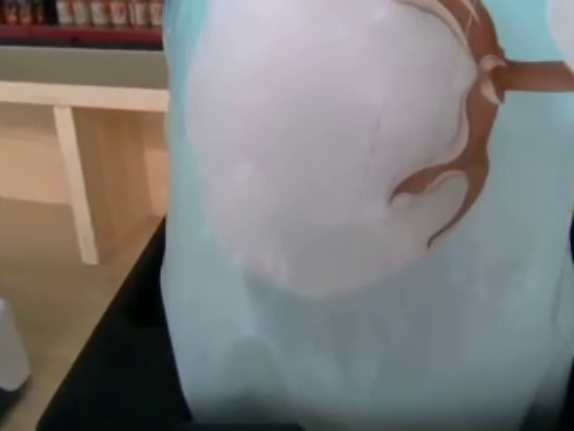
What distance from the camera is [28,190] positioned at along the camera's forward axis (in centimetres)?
65.1

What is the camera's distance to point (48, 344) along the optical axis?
0.452 meters

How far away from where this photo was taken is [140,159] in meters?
0.585

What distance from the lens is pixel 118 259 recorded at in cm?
55.4

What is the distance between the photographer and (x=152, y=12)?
1961 millimetres

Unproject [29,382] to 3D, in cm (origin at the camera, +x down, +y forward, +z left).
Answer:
(11.6, 41.6, 17.9)

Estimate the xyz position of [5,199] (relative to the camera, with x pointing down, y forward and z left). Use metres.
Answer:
(-0.019, 0.667, 0.319)

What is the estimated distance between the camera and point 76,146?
0.476m

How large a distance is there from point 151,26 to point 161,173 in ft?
5.088

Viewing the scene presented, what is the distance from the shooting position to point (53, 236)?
587 mm

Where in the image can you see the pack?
(376, 165)

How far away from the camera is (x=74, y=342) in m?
0.454

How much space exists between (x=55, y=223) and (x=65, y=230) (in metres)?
0.022
